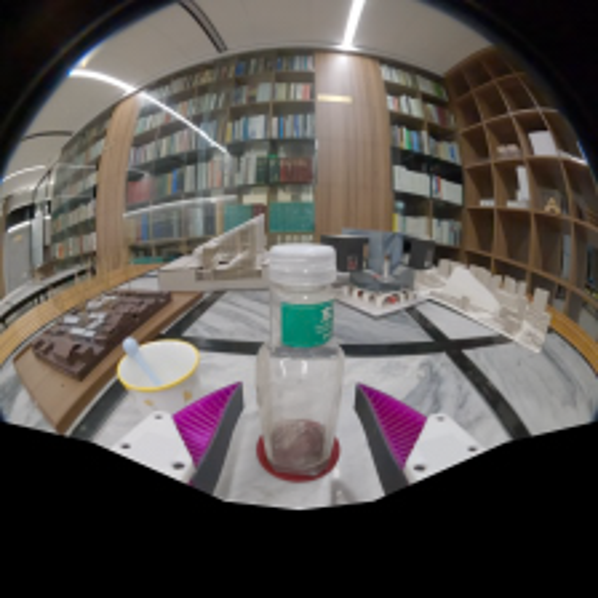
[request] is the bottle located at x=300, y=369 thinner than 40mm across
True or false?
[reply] false
